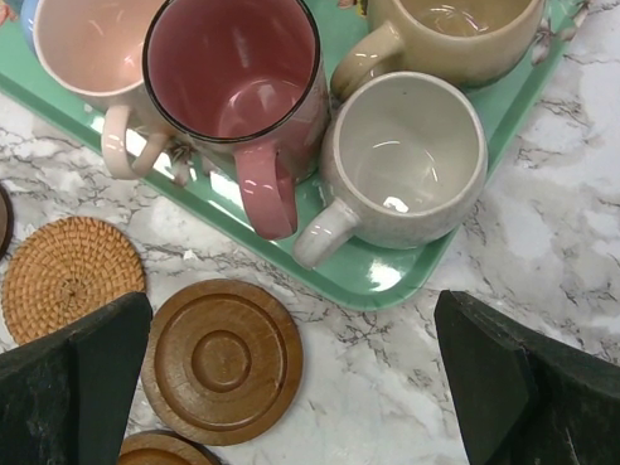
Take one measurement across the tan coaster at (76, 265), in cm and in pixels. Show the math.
Physical size ≈ 10.3 cm
Opposite edges: (2, 300), (129, 242)
Size in the image = √((129 − 2)² + (300 − 242)²) = 140 px
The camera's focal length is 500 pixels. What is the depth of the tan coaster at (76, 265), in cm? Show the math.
Distance = focal length × physical size ÷ size in the image = 500 × 10.3 ÷ 140 = 36.8 cm
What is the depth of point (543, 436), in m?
0.083
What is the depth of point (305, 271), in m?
0.334
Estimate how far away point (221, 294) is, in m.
0.337
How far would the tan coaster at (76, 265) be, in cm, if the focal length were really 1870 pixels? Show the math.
Distance = focal length × physical size ÷ size in the image = 1870 × 10.3 ÷ 140 = 137.6 cm
